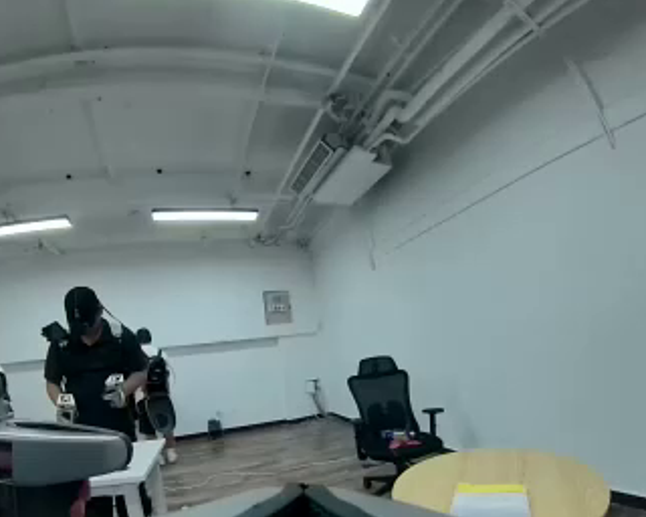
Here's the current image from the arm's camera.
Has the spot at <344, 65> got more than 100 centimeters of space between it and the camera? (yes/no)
yes
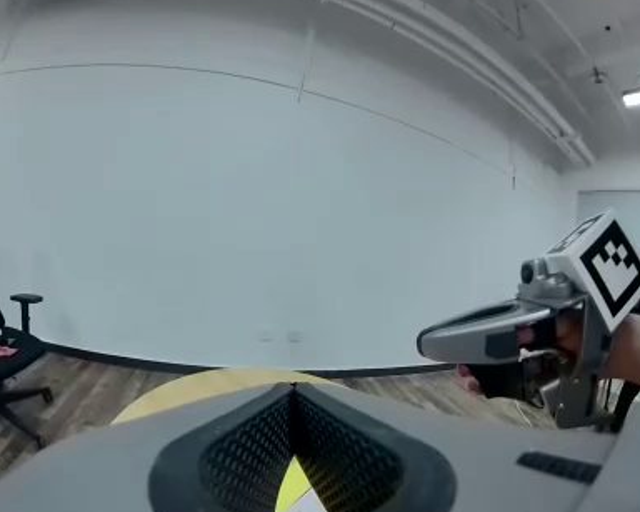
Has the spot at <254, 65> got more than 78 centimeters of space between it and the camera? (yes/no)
yes
